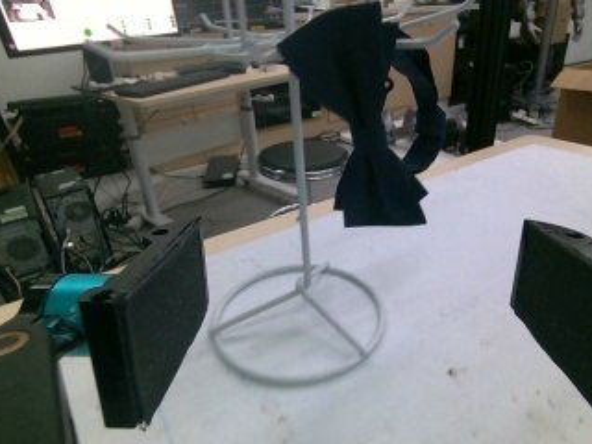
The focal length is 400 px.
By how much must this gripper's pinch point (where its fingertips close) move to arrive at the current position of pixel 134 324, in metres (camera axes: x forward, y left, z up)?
(-0.047, 0.042, -0.009)

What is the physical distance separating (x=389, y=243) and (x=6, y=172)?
2.39 meters

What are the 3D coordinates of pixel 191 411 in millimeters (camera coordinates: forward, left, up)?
(256, 65, -119)

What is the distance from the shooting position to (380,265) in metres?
0.38

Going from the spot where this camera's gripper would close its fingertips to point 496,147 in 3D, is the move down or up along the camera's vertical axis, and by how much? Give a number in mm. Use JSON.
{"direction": "up", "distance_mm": 143}

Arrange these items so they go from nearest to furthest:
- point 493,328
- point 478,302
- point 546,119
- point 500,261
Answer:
point 493,328, point 478,302, point 500,261, point 546,119

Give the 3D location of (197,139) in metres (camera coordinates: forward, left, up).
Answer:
(1.904, 0.459, 0.384)

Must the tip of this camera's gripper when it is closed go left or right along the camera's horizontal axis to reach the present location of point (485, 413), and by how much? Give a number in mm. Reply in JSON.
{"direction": "right", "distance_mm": 97}

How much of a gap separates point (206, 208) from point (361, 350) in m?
1.88

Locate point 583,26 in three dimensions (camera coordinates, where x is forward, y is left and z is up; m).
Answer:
(3.412, -2.572, 1.749)

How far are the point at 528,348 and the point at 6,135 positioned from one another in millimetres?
2704

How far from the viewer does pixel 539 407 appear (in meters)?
0.23

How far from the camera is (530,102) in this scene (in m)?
3.07

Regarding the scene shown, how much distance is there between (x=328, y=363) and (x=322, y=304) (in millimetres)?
65

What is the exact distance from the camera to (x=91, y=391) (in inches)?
10.92

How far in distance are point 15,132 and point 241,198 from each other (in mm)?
1288

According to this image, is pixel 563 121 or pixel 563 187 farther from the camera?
pixel 563 121

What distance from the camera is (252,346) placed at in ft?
0.99

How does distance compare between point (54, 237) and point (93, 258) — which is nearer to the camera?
point (54, 237)

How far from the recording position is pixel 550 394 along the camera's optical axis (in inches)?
9.39

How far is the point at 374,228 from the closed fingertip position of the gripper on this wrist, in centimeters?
33.6

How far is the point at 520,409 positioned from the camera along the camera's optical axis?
0.23 m

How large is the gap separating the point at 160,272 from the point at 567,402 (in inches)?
10.45

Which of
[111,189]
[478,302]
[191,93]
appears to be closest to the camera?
[478,302]

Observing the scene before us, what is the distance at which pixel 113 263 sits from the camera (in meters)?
1.59

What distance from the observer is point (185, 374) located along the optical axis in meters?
0.28

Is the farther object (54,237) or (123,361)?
(54,237)
